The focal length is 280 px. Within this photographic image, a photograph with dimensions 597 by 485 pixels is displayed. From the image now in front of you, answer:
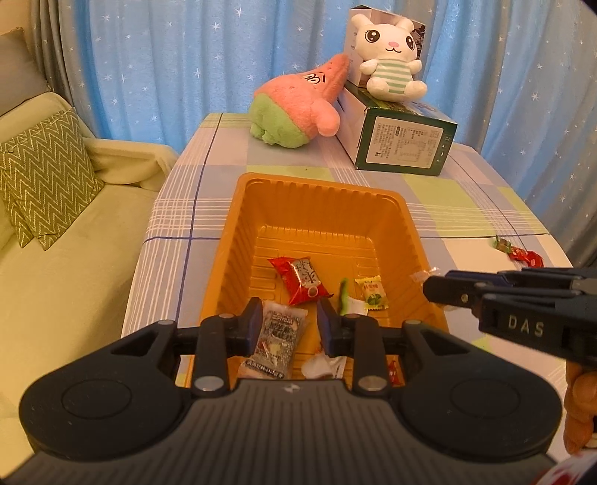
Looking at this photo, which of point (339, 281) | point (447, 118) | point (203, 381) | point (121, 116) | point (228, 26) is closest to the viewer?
point (203, 381)

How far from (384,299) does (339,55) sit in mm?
497

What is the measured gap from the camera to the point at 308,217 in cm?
36.9

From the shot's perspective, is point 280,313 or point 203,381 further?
point 280,313

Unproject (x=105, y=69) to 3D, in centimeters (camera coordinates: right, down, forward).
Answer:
(-75.0, -66.9, 78.1)

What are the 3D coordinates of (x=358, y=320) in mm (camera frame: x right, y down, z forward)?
(25, 32, 100)

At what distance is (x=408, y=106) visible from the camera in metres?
0.464

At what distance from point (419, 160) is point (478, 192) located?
0.556 feet

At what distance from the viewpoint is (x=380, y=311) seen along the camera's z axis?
11.80 inches

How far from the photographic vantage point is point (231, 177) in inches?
17.68

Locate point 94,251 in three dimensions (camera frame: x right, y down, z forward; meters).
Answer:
(-0.613, 0.049, 0.710)

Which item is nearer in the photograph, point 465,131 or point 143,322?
point 143,322

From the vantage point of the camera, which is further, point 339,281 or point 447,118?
point 447,118

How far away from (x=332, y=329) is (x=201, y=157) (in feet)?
1.523

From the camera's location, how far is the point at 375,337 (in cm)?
8.5

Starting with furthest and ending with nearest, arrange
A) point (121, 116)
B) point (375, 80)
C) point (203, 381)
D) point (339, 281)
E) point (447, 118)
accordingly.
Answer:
point (121, 116) → point (447, 118) → point (375, 80) → point (339, 281) → point (203, 381)

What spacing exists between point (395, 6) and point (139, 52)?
34.54 inches

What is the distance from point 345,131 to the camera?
547mm

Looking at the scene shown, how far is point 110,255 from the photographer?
71.4cm

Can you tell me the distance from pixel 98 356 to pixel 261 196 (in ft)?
1.000

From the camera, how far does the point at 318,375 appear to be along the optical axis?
0.715ft

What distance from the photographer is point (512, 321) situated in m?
0.100

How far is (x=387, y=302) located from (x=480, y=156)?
2.239ft
